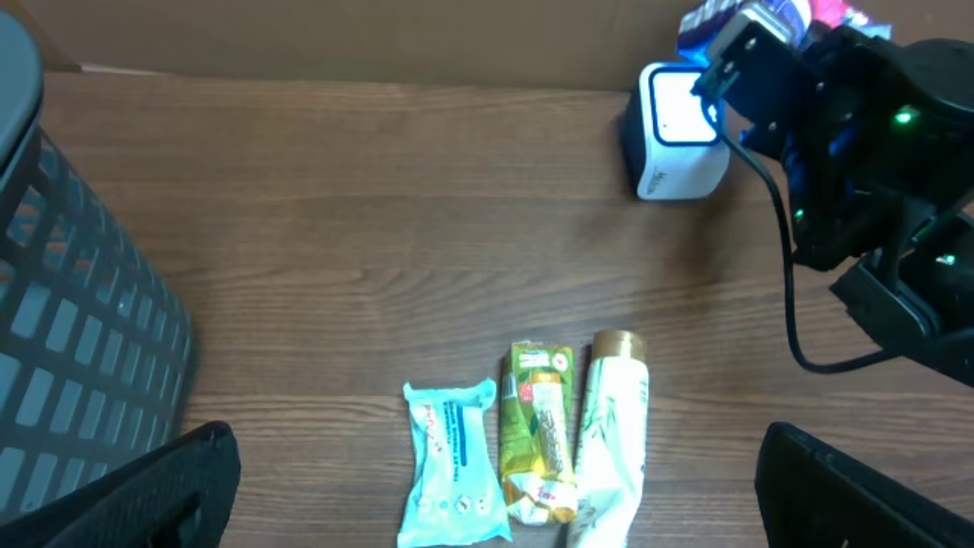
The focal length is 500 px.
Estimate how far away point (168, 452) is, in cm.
7.8
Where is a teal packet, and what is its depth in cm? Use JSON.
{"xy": [454, 516], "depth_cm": 36.6}
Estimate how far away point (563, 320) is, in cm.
46.8
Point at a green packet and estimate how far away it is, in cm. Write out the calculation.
Pixel: (539, 367)
Opposite edges: (500, 434), (566, 433)
Size in pixels = √((566 - 500)² + (434 - 433)²) = 66 px
Real size ≈ 5.3 cm
Distance = focal length · real size / size in pixels = 500 · 5.3 / 66 = 40.2 cm
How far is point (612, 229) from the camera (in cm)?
51.7
